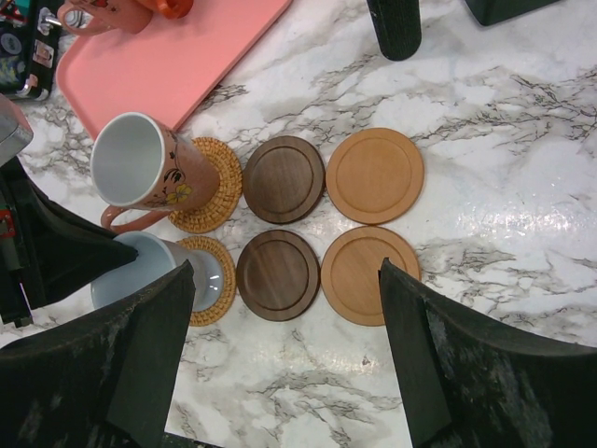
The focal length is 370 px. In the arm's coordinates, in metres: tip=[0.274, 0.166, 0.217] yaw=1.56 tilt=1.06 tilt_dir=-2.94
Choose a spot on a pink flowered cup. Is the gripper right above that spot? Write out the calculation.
Pink flowered cup: pixel (145, 167)
Going straight down, the gripper lands at: (372, 277)
Offset right in the picture ≈ -0.206 m
Offset up in the picture ≈ 0.111 m
Picture right, in the arm's axes = (cos(yaw), sin(yaw)) = (cos(1.56), sin(1.56)) = (0.011, 1.000)
Picture up, in the arm's axes = (-sin(yaw), cos(yaw)) = (-1.000, 0.011)
Move = offset right × picture right + offset up × picture up = -0.206 × (0.011, 1.000) + 0.111 × (-1.000, 0.011) = (-0.113, -0.205) m
New position = tip + move = (0.274, 0.166) + (-0.113, -0.205) = (0.161, -0.039) m
Distance to move = √((-0.113)² + (-0.205)²) = 0.234 m
Lined up (within 0.02 m)? 0.234 ≥ 0.02, so no
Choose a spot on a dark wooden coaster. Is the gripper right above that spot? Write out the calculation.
Dark wooden coaster: pixel (278, 265)
Going straight down, the gripper lands at: (372, 277)
Offset right in the picture ≈ -0.092 m
Offset up in the picture ≈ 0.014 m
Picture right, in the arm's axes = (cos(yaw), sin(yaw)) = (cos(1.56), sin(1.56)) = (0.011, 1.000)
Picture up, in the arm's axes = (-sin(yaw), cos(yaw)) = (-1.000, 0.011)
Move = offset right × picture right + offset up × picture up = -0.092 × (0.011, 1.000) + 0.014 × (-1.000, 0.011) = (-0.015, -0.092) m
New position = tip + move = (0.274, 0.166) + (-0.015, -0.092) = (0.259, 0.074) m
Distance to move = √((-0.015)² + (-0.092)²) = 0.093 m
Lined up (within 0.02 m)? 0.093 ≥ 0.02, so no
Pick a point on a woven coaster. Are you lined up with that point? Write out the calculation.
Woven coaster: pixel (201, 219)
Going straight down, the gripper lands at: (372, 277)
Offset right in the picture ≈ -0.182 m
Offset up in the picture ≈ 0.066 m
Picture right, in the arm's axes = (cos(yaw), sin(yaw)) = (cos(1.56), sin(1.56)) = (0.011, 1.000)
Picture up, in the arm's axes = (-sin(yaw), cos(yaw)) = (-1.000, 0.011)
Move = offset right × picture right + offset up × picture up = -0.182 × (0.011, 1.000) + 0.066 × (-1.000, 0.011) = (-0.068, -0.181) m
New position = tip + move = (0.274, 0.166) + (-0.068, -0.181) = (0.206, -0.015) m
Distance to move = √((-0.068)² + (-0.181)²) = 0.193 m
Lined up (within 0.02 m)? 0.193 ≥ 0.02, so no
